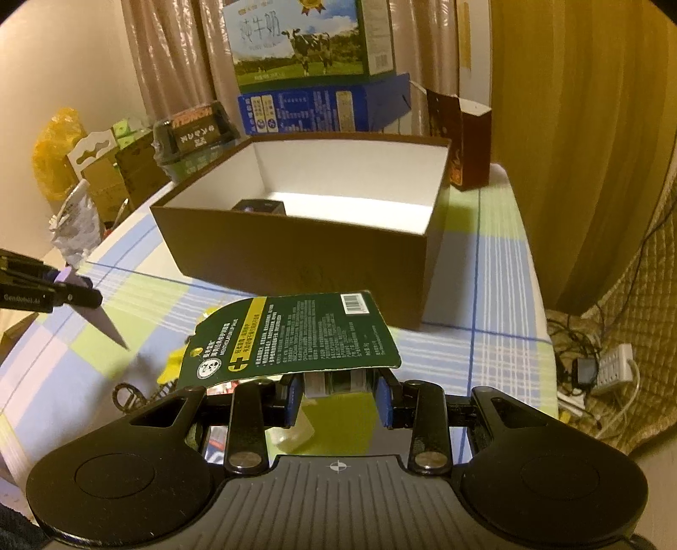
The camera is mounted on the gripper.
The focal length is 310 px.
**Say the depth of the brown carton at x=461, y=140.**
Seen from the camera, the brown carton at x=461, y=140 lies at a depth of 44.5 centimetres.

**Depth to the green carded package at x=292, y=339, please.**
In this image, the depth of the green carded package at x=292, y=339 is roughly 12.1 centimetres.

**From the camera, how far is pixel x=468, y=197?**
Pixel x=468, y=197 sits 49.4 centimetres from the camera.

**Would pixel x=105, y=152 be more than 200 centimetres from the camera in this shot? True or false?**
false

